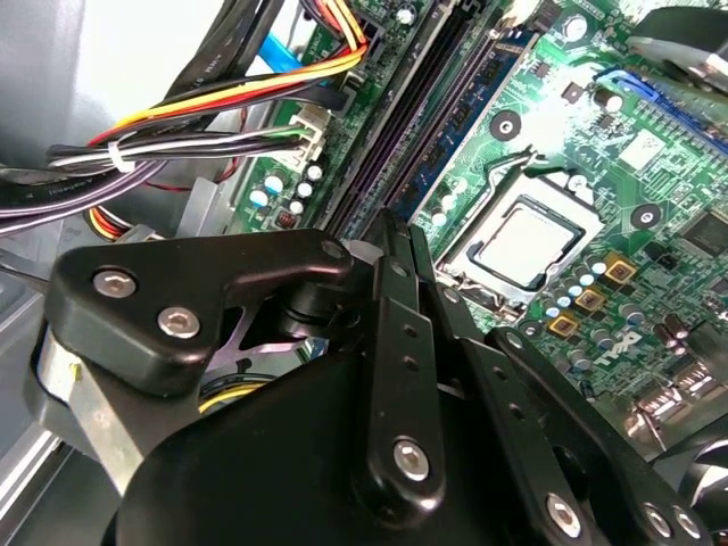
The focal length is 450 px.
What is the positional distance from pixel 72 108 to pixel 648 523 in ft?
0.812

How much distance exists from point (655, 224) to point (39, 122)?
0.279 metres

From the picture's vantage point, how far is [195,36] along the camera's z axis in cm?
17.9

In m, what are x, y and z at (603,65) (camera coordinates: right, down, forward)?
(0.086, -0.073, 0.160)

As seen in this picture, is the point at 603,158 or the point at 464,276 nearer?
the point at 603,158

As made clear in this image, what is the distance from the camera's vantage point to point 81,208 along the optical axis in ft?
0.474

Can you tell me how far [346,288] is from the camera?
0.118 meters

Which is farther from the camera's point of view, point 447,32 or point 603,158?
point 603,158

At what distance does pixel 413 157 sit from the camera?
0.589ft

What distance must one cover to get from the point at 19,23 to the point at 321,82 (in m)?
0.142

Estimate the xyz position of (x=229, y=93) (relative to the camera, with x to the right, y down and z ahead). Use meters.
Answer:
(-0.038, -0.049, 0.126)

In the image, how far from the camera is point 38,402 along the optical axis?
0.267ft

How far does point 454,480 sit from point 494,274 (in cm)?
14.4

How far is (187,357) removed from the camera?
71 millimetres

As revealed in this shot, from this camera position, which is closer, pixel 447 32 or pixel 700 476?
pixel 447 32

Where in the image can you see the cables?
(228, 102)

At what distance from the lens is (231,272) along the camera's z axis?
0.302 feet

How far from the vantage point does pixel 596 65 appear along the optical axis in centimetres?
16.0
